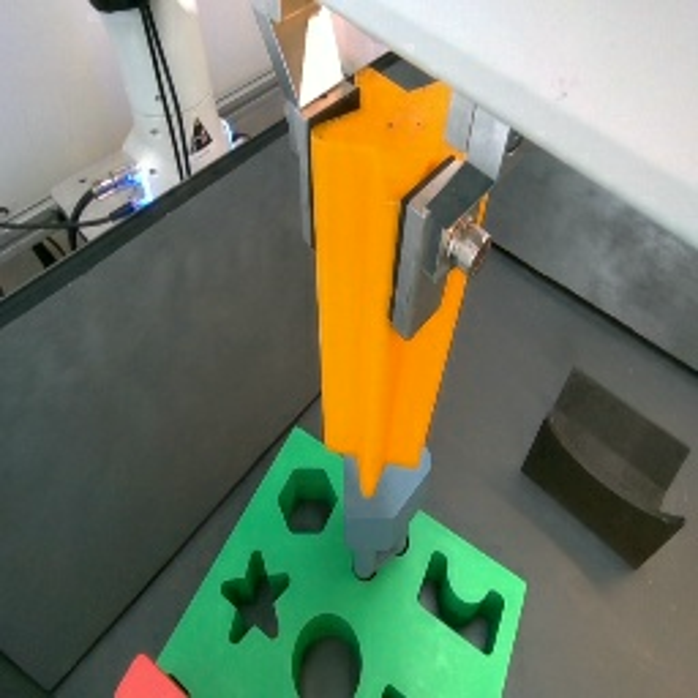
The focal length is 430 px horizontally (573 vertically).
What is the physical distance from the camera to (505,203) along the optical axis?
61.7cm

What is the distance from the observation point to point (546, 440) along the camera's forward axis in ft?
1.330

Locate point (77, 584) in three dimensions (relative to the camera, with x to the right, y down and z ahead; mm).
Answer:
(-225, 150, 362)

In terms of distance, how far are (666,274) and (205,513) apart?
57.7 cm

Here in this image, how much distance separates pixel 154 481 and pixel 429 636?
10.37 inches

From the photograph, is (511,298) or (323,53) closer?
(323,53)

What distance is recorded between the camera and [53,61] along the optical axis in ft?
2.347

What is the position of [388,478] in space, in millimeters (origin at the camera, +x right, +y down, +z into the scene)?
(32, 63, 282)

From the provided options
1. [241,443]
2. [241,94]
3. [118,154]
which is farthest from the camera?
[241,94]

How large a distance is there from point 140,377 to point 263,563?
170mm

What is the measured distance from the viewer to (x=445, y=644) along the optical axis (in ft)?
1.063

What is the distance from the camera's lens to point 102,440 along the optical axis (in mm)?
375

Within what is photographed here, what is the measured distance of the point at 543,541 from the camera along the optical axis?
41.3 cm

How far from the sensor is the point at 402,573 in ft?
1.151

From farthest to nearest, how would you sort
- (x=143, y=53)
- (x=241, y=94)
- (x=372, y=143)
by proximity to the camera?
(x=241, y=94) → (x=143, y=53) → (x=372, y=143)

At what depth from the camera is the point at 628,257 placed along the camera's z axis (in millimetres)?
540

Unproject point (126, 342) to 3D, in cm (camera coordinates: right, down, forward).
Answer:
(-19.6, -0.7, 38.8)

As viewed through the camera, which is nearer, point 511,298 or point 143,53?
point 143,53

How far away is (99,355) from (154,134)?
0.280 metres

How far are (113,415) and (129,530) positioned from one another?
80mm

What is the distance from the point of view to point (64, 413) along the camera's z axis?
36.0 centimetres

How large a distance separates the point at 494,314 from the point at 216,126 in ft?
1.420

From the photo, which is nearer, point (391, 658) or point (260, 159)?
point (391, 658)
